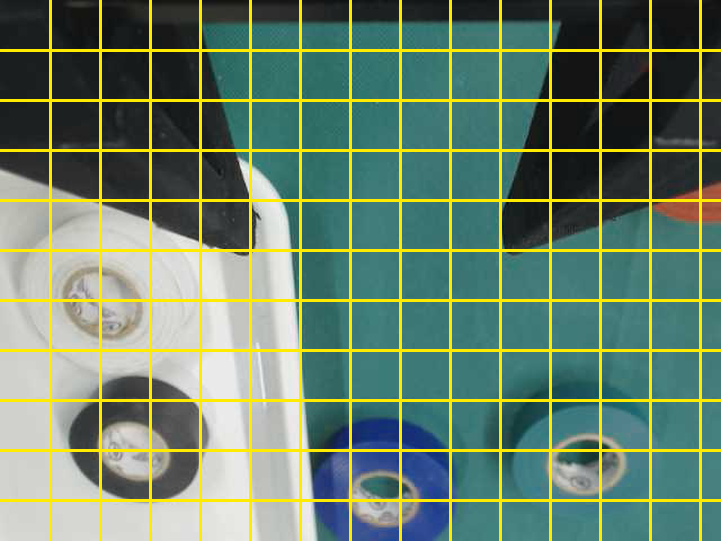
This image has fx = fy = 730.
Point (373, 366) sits 35 centimeters from the camera.
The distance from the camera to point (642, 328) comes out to 33 centimeters.
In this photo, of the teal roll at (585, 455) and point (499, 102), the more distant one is the teal roll at (585, 455).
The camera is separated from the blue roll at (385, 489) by 39 centimeters.
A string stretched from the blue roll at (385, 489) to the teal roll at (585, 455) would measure 10 centimeters.
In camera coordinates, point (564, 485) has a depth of 35 centimeters.
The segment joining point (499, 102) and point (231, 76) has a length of 11 centimeters.
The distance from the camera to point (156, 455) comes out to 37 centimeters.
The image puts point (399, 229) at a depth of 32 centimeters.
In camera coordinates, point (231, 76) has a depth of 30 centimeters.
